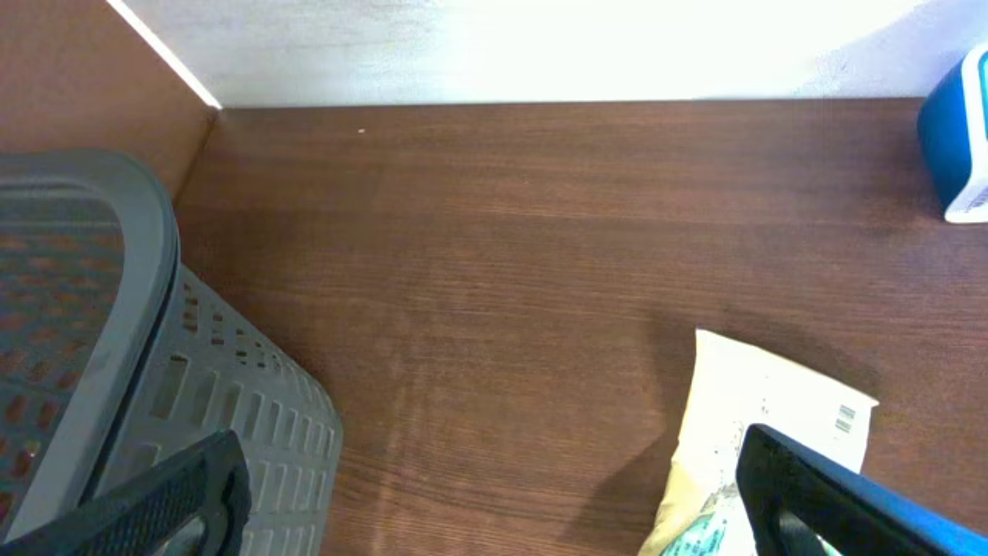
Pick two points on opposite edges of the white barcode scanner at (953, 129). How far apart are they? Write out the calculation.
True size ≈ 13.3 cm
Opposite edges: (953, 68), (953, 221)
Apparent size = 221 − 68 = 153 px
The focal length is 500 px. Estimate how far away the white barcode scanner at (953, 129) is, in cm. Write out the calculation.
Distance = focal length × true size / apparent size = 500 × 13.3 / 153 = 43.5 cm
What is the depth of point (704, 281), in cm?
44.1
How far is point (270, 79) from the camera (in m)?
0.61
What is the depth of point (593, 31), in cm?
47.7
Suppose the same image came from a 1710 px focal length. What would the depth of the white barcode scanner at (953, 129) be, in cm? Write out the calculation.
Distance = focal length × true size / apparent size = 1710 × 13.3 / 153 = 148.6 cm
